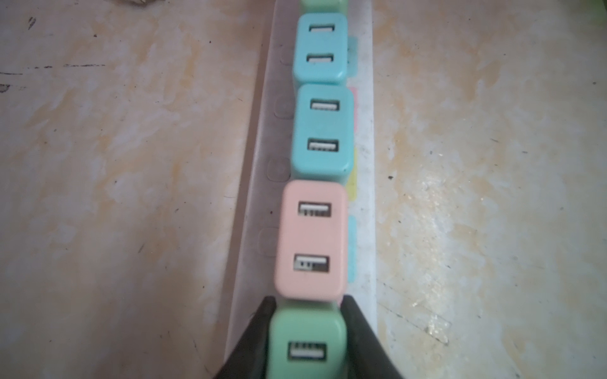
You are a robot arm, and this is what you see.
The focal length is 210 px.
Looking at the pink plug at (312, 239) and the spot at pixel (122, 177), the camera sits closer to the pink plug at (312, 239).
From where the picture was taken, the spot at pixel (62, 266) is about 15.4 cm away.
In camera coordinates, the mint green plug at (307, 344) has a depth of 6.9 cm.
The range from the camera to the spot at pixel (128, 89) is 19.4 cm.
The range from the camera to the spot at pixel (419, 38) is 19.3 cm.
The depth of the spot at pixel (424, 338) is 13.1 cm.
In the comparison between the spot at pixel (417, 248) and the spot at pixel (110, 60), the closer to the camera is the spot at pixel (417, 248).
